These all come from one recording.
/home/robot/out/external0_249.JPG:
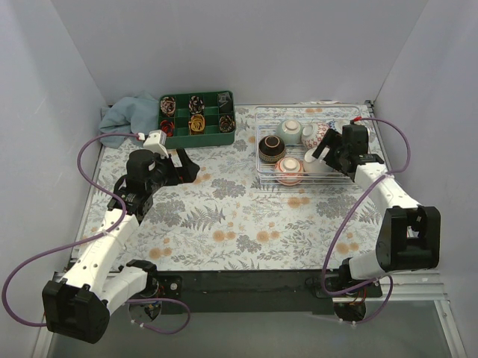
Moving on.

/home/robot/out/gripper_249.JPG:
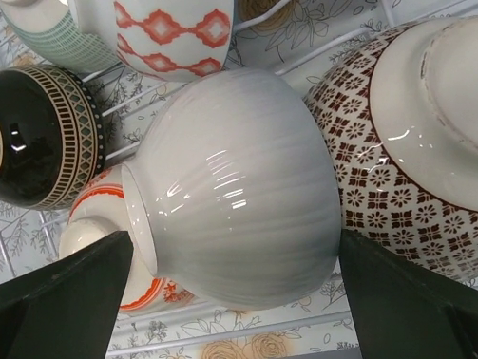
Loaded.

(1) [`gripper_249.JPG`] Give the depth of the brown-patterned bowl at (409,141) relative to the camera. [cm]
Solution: 12.0
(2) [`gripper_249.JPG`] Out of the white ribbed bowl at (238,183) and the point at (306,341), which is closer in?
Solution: white ribbed bowl at (238,183)
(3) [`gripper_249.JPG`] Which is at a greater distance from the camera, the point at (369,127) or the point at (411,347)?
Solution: point at (369,127)
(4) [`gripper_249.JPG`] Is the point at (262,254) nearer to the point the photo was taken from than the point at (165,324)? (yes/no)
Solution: yes
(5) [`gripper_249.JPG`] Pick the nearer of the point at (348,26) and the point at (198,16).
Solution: point at (198,16)
